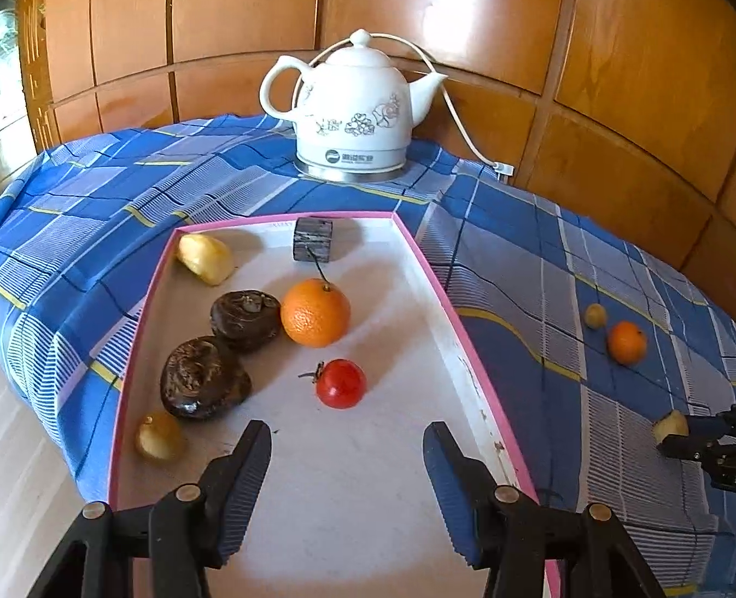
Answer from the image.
Going straight from the half-filled tray seen at 458,333 to point 398,301 covers 63 millimetres.
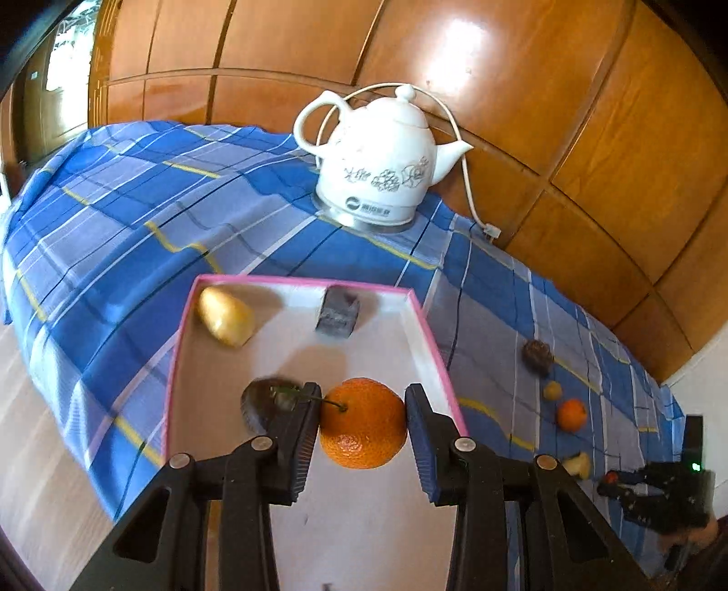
Going straight from the dark round fruit seen at 260,403 to the yellow fruit seen at 225,316 covers 68 millimetres.
